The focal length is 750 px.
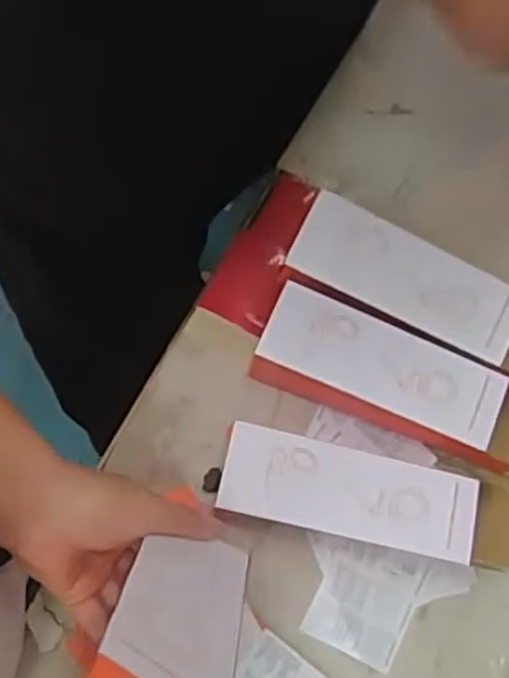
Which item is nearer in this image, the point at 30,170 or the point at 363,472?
the point at 363,472

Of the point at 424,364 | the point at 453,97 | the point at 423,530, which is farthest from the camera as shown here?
the point at 453,97

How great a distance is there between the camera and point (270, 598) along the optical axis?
52.1cm

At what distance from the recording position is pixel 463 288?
57.9cm

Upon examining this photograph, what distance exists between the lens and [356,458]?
51.9 cm

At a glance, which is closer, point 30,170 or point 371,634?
point 371,634

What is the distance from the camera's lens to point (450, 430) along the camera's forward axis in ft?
1.773

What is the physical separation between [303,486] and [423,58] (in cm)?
40.0

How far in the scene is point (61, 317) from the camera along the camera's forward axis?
713 mm

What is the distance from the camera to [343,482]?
508 millimetres

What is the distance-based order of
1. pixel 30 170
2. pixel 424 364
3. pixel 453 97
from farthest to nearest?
pixel 453 97 > pixel 30 170 > pixel 424 364

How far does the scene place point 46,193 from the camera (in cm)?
63.6

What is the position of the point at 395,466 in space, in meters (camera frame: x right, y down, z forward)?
(0.096, 0.091, 0.521)

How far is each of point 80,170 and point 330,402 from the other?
27.1 cm

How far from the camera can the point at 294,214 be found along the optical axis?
0.642 metres

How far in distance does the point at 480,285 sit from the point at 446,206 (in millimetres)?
125

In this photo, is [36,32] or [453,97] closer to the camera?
[36,32]

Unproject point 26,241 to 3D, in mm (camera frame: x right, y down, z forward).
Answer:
(-199, -80, 662)

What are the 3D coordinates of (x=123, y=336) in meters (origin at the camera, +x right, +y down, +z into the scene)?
(-0.126, 0.002, 0.714)

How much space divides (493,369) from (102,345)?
0.354m

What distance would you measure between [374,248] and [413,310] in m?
0.053

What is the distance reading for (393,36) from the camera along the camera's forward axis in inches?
28.27

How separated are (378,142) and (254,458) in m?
0.314
